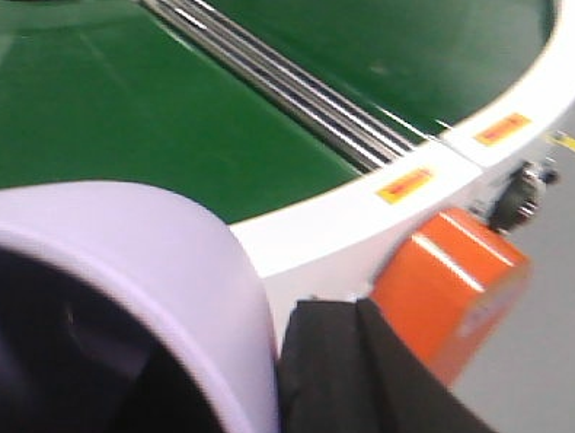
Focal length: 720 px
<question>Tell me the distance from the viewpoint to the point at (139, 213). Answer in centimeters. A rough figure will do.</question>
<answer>That's 12 cm.</answer>
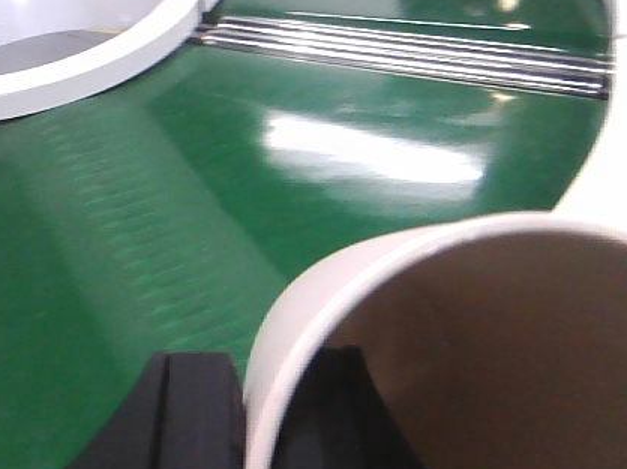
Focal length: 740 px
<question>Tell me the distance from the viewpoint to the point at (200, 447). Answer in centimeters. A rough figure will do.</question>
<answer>That's 9 cm.</answer>
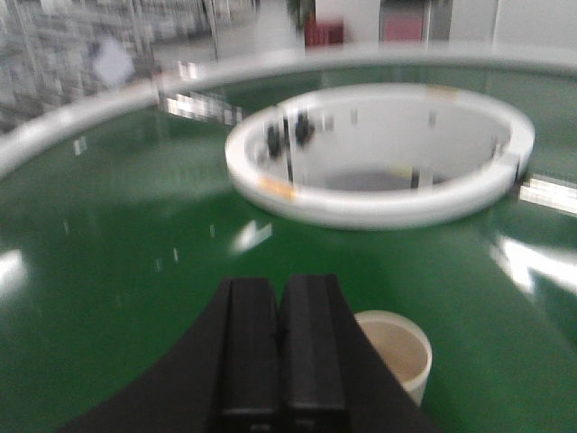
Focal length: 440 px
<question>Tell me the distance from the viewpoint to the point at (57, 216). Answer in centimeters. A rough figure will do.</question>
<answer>That's 79 cm.</answer>
